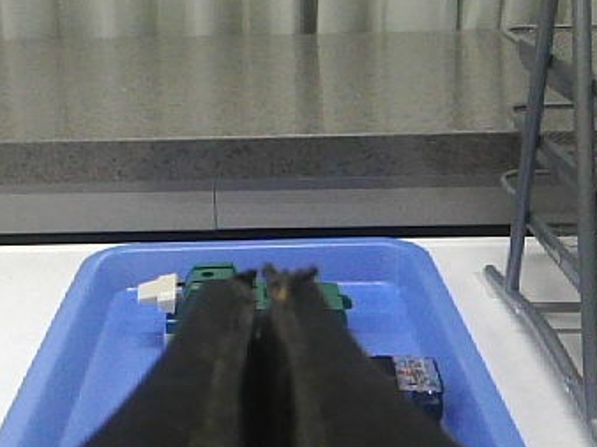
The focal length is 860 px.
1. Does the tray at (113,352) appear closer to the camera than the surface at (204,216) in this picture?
yes
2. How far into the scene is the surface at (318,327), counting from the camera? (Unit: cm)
10.2 cm
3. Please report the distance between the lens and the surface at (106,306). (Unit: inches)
25.2 in
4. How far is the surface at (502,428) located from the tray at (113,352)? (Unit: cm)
26.2 cm
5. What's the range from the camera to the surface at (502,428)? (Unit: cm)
45.3 cm
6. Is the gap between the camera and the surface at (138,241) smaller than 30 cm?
no
